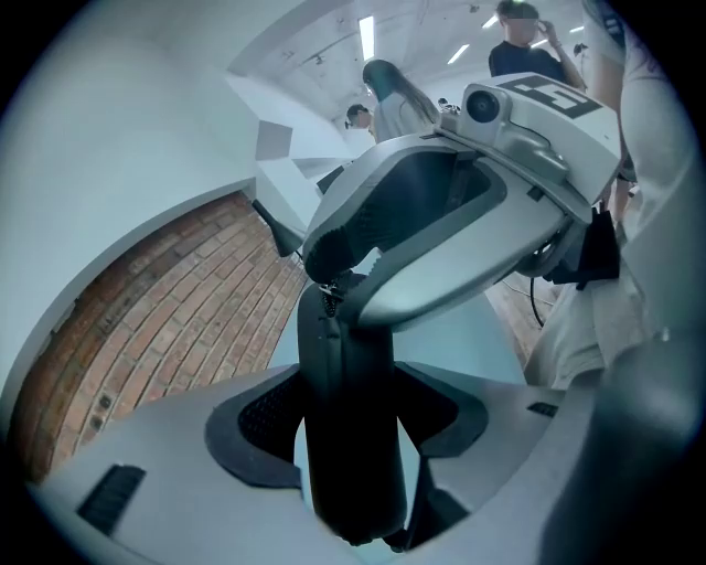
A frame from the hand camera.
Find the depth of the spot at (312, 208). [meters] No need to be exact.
1.07

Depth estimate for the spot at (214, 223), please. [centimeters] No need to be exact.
60

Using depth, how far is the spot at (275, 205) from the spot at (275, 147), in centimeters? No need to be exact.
38

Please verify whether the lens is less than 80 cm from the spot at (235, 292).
Yep.

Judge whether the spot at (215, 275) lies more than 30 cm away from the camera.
Yep.

